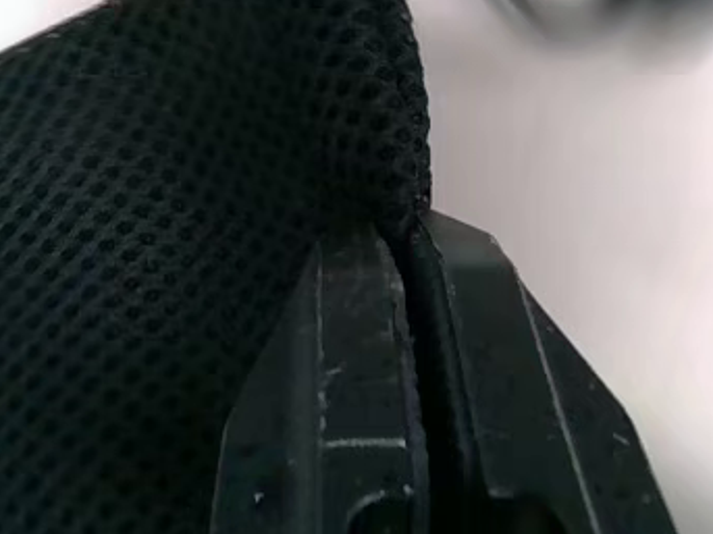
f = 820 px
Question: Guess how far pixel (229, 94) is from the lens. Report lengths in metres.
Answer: About 0.103 m.

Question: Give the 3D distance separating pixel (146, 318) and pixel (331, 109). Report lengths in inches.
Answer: Around 1.5 in.

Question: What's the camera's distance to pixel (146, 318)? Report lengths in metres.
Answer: The depth is 0.106 m.

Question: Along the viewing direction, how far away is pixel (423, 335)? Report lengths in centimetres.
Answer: About 7.2 cm from the camera.

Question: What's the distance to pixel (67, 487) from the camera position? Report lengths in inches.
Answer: 4.4 in or so.

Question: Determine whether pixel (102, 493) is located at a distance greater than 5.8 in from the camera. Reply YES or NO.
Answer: NO.

